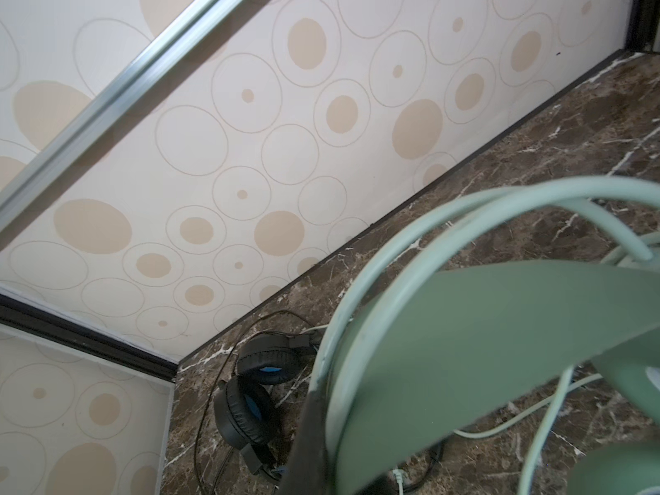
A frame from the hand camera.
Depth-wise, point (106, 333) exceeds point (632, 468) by 46.9 centimeters.
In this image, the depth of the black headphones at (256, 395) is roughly 45.0 centimeters.
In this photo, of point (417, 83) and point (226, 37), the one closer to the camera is point (226, 37).
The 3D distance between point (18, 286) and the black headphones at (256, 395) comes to 46.4 centimeters.
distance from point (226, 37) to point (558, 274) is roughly 45.3 centimeters
